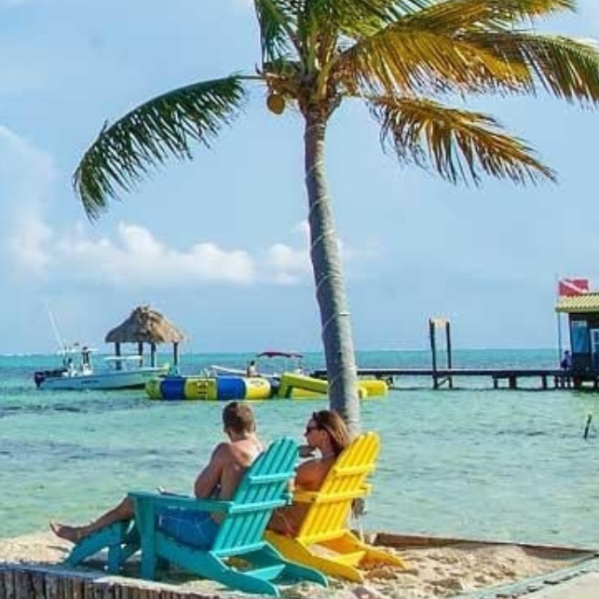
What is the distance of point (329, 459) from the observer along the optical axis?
7.72 metres

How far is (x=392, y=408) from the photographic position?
4339 cm

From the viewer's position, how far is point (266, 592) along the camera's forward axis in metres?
6.72

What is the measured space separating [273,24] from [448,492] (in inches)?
429

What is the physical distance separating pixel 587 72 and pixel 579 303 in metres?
39.1

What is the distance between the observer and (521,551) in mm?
8191

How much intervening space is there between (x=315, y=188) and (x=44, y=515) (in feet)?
27.6

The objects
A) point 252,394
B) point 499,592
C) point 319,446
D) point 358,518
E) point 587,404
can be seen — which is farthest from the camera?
point 252,394

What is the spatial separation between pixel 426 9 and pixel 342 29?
676 millimetres

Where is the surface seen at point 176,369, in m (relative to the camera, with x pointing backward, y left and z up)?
(-63.01, 6.47, -3.68)

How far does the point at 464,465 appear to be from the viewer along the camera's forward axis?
75.3ft

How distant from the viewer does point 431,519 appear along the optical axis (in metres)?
15.9

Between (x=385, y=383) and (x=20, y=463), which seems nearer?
(x=20, y=463)

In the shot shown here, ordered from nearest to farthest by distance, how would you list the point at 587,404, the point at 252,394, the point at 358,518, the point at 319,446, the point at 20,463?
1. the point at 319,446
2. the point at 358,518
3. the point at 20,463
4. the point at 587,404
5. the point at 252,394

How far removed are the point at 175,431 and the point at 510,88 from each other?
82.0 feet

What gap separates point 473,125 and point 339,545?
381 cm

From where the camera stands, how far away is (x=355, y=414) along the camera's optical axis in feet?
30.8

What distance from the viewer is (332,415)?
26.1 feet

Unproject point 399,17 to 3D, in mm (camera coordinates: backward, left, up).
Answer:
(-9636, -785, 2229)

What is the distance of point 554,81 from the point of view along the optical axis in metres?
9.81

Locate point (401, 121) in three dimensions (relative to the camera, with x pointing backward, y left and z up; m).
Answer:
(-10.26, -0.86, 1.50)

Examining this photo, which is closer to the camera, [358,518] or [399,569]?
[399,569]

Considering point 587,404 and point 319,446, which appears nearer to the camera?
point 319,446
